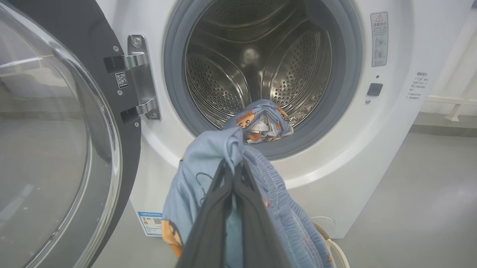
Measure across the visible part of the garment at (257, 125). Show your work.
True size ≈ 9.0 cm
Opposite edges: (249, 104), (263, 141)
Size in pixels = √((263 − 249)² + (141 − 104)²) = 40 px
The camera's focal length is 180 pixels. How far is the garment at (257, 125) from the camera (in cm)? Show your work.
Depth = focal length × true size / size in pixels = 180 × 9.0 / 40 = 40.5 cm
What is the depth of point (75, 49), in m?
0.19
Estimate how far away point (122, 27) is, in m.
0.27
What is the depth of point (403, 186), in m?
0.79
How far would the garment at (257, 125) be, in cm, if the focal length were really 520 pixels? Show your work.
Depth = focal length × true size / size in pixels = 520 × 9.0 / 40 = 117.0 cm
